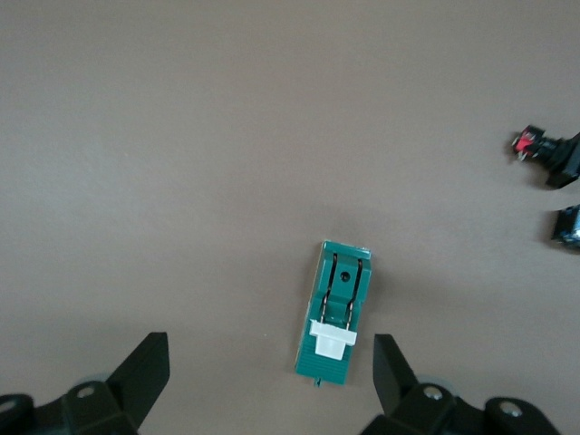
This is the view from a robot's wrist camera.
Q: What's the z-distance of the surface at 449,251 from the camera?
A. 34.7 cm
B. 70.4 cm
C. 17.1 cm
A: A
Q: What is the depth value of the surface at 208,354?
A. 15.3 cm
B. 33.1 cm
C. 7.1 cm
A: B
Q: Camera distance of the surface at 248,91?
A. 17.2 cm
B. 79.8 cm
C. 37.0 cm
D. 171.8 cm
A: C
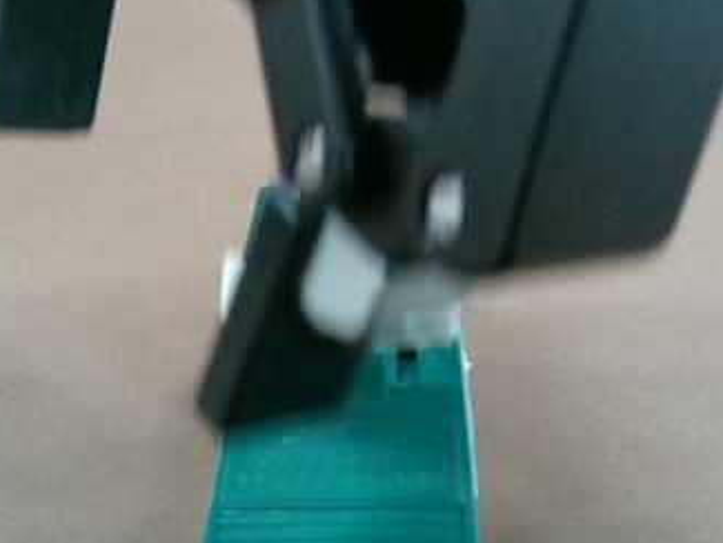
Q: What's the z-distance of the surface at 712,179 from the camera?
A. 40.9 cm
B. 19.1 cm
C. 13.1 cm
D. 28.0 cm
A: D
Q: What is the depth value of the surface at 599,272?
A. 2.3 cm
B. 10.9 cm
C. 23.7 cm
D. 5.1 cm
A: C
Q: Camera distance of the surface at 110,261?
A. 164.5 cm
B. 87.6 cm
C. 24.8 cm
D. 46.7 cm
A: C
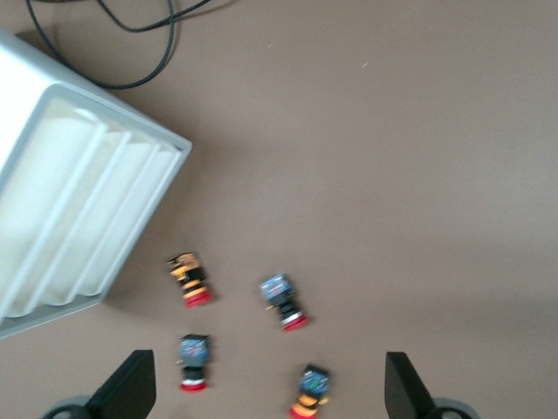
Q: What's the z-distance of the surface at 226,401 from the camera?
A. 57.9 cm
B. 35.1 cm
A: A
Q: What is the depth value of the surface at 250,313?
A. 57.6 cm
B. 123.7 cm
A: A
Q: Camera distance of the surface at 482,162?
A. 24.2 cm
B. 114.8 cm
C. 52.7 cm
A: C
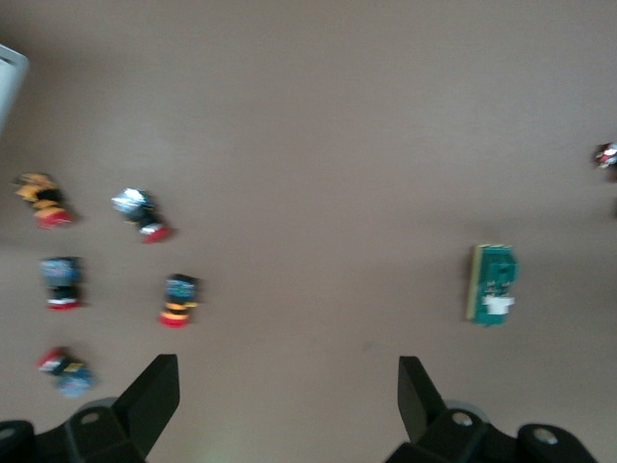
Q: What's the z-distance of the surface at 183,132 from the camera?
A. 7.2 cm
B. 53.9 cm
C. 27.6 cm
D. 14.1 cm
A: B
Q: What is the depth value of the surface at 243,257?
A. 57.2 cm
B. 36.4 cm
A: A
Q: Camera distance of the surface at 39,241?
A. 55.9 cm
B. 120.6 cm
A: A
